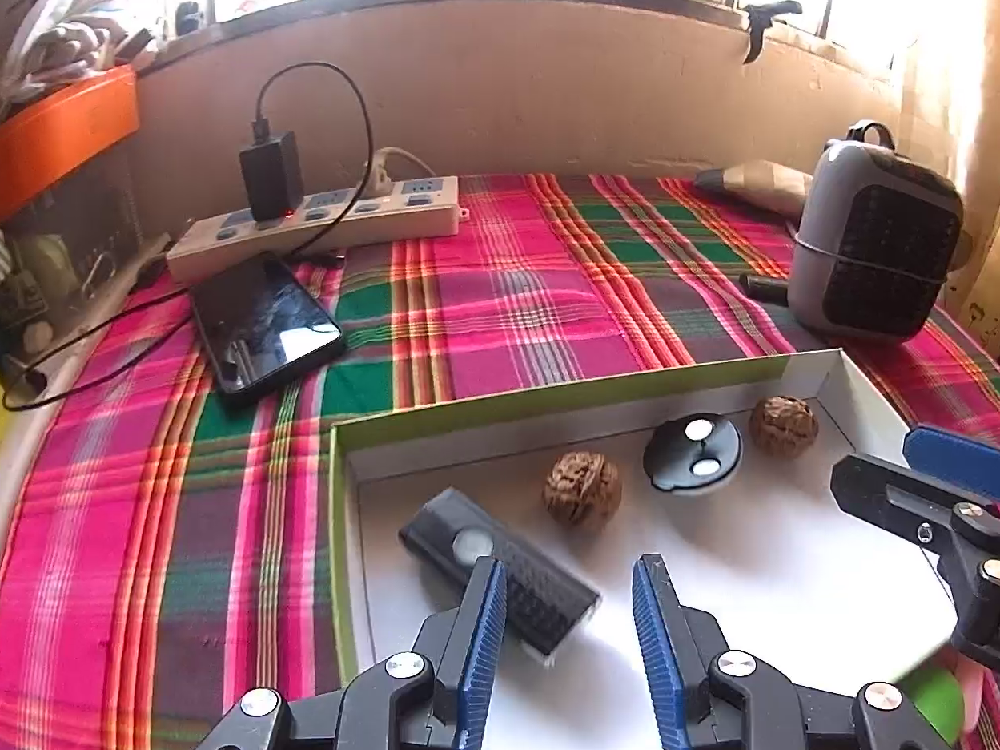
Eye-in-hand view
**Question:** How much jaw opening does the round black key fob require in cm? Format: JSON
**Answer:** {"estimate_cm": 4}

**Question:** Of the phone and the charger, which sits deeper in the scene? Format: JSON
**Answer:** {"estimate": "charger"}

